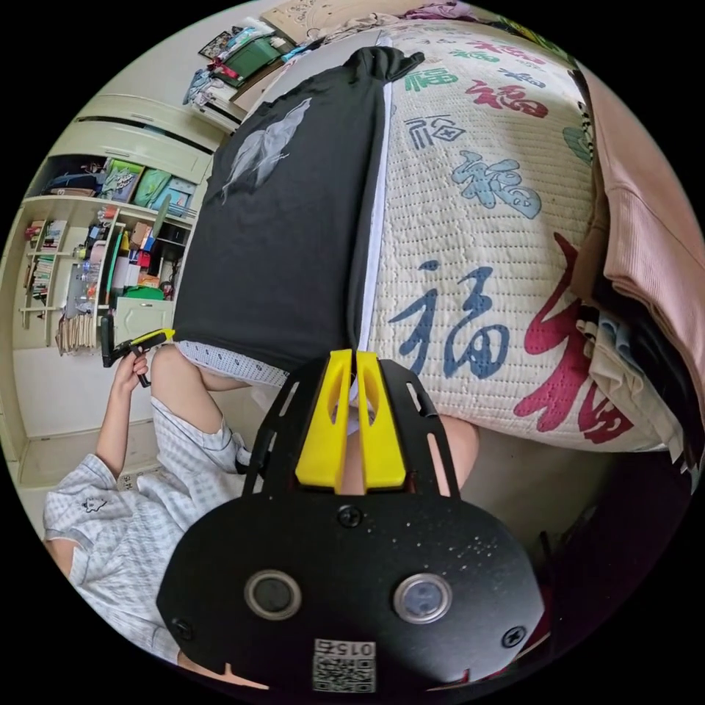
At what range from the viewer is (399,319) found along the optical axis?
0.545 ft

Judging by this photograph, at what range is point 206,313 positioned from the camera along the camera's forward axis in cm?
26.7

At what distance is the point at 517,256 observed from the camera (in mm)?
113

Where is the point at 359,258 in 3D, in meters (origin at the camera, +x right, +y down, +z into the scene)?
(0.005, -0.086, 0.166)

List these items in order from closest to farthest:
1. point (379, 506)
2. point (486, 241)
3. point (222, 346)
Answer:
point (379, 506), point (486, 241), point (222, 346)

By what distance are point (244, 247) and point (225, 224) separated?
10.5 cm

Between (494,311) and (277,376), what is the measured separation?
8.93 inches

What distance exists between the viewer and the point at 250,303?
22.3cm

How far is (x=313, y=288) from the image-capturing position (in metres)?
0.189

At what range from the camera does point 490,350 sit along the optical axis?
0.429 ft

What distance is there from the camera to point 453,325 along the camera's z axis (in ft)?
0.472

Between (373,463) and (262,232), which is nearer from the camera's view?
(373,463)

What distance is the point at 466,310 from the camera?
0.450 ft

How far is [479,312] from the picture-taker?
132 millimetres

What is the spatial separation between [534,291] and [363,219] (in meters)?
0.151

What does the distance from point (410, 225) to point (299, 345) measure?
15.1 cm

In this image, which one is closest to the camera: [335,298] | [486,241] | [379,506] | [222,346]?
[379,506]

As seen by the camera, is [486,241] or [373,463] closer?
[373,463]

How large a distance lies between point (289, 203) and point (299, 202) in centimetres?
1.6

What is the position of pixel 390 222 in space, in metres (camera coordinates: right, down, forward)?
(0.033, -0.125, 0.165)

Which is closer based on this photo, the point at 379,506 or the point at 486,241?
the point at 379,506

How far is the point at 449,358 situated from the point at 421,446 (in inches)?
3.86

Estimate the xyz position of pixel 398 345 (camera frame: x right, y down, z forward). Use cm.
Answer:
(3.6, -1.1, 16.8)
